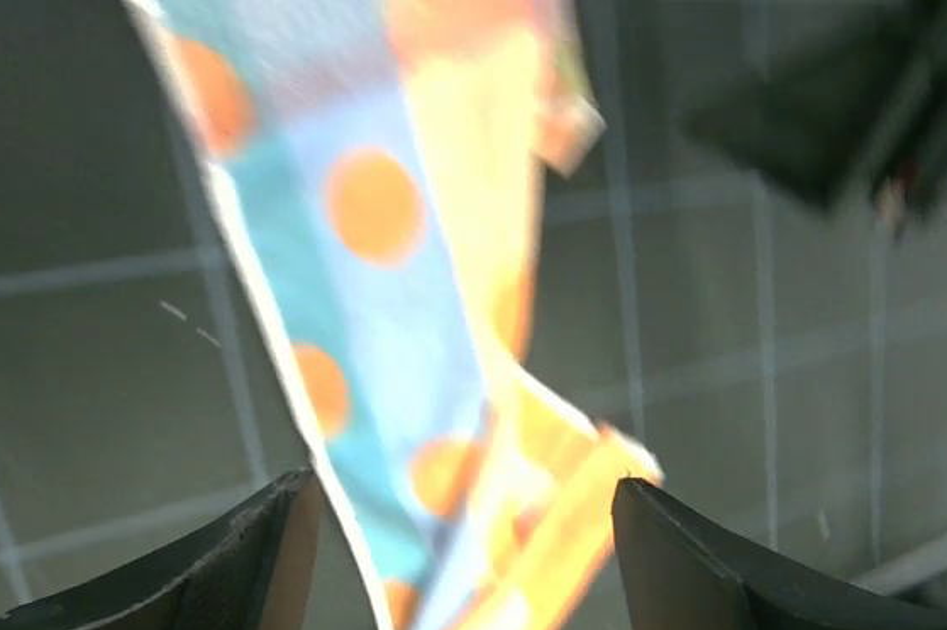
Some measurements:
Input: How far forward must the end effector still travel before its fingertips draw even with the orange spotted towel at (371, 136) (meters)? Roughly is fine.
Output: 0.20
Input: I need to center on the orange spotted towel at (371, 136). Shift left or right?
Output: left
